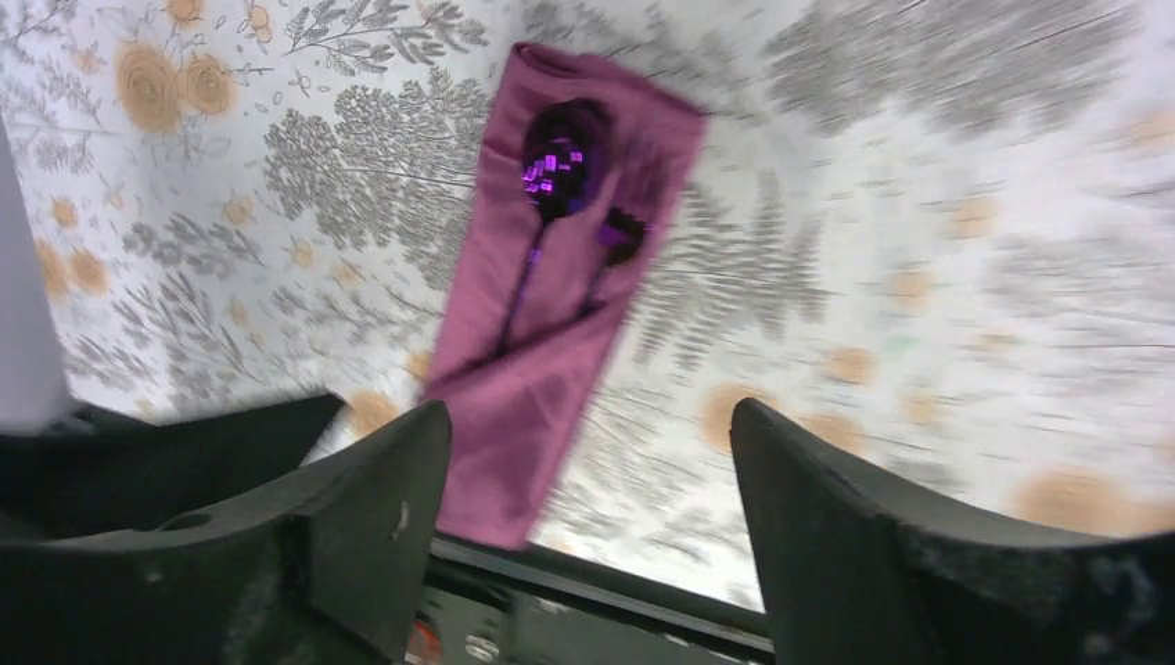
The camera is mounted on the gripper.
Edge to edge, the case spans 85 mm.
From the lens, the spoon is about 238 mm away.
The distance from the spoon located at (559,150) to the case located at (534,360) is 104 mm.
